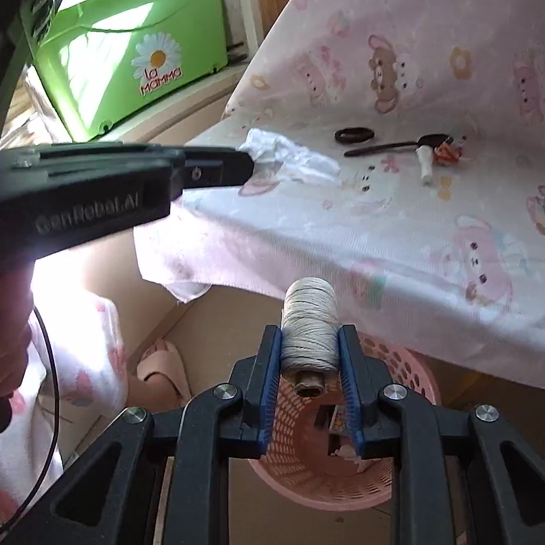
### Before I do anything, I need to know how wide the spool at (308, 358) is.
2.1 centimetres or so.

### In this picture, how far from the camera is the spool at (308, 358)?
Depth: 10.4 centimetres.

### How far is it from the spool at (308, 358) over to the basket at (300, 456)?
Best guess: 46.8 centimetres.

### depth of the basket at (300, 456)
I'd say 44.9 centimetres.

